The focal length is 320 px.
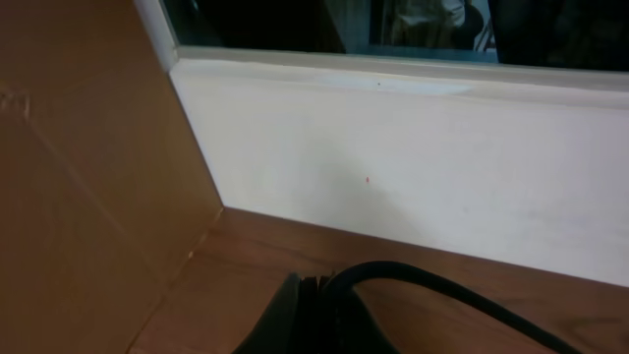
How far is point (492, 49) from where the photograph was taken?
1.402ft

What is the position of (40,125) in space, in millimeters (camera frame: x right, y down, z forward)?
(-335, -63, 383)

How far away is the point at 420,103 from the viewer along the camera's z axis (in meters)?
0.462

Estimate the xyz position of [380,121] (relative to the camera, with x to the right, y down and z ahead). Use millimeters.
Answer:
(100, -88, 500)

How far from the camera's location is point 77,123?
425 millimetres

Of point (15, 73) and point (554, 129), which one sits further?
point (554, 129)

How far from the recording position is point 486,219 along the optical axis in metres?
0.573

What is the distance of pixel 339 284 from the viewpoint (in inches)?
3.20

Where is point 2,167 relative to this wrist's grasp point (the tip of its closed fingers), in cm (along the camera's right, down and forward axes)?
(-35.3, -4.5, 26.0)

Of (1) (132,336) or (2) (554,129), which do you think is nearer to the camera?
(2) (554,129)

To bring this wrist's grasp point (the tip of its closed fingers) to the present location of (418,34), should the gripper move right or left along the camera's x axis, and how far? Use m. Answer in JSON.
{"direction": "right", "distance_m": 0.143}

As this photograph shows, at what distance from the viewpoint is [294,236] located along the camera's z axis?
2.372 feet

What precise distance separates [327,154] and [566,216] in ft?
1.336

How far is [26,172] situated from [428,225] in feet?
2.063

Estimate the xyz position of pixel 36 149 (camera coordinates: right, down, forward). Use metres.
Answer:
(-0.341, -0.033, 0.384)

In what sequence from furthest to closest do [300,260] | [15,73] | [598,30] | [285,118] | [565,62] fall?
[300,260], [285,118], [565,62], [598,30], [15,73]

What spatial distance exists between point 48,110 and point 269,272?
1.491ft

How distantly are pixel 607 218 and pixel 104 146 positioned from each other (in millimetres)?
778

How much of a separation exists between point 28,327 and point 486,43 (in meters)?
0.709

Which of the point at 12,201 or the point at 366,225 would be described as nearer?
the point at 12,201

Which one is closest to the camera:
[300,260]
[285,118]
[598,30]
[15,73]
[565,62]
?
[15,73]

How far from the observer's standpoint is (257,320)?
591 mm

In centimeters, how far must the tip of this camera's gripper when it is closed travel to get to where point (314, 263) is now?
59.4

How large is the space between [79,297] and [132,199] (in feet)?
0.526

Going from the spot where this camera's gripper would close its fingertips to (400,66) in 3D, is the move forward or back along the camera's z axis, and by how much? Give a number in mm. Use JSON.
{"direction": "forward", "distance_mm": 370}

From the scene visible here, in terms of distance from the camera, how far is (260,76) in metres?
0.515

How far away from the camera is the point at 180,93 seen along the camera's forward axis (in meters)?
0.587
